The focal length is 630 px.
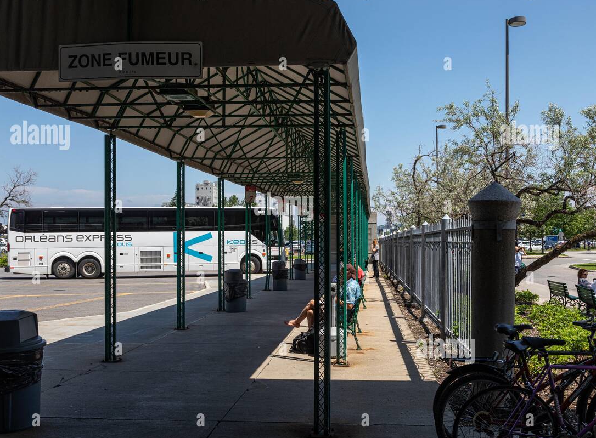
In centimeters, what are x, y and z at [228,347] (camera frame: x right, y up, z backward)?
(-116, -216, -1040)

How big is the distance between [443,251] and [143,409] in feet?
18.6

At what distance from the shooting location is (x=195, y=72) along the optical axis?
5725mm

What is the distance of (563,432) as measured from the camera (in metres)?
4.55

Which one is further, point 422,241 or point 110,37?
point 422,241

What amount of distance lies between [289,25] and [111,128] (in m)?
4.58

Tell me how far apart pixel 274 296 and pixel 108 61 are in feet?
47.5

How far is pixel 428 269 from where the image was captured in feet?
42.6

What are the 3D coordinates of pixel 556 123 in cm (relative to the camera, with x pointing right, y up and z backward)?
(588, 217, -1443)

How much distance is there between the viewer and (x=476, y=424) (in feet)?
15.8

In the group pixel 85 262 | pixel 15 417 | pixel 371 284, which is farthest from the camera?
pixel 85 262

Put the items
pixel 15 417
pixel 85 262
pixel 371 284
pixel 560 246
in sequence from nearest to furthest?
1. pixel 15 417
2. pixel 560 246
3. pixel 371 284
4. pixel 85 262

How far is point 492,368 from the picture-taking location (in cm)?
498

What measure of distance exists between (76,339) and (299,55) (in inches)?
313

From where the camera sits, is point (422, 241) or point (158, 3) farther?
point (422, 241)

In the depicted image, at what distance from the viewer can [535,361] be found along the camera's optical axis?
24.2 ft

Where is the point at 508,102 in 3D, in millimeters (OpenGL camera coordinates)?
(5040, 2798, -15191)

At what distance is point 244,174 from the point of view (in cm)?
1613

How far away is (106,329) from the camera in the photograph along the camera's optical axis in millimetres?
9124

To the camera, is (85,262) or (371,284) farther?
(85,262)

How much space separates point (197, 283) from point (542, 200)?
1580 centimetres

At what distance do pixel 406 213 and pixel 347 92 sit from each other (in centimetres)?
2939

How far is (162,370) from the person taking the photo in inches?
339
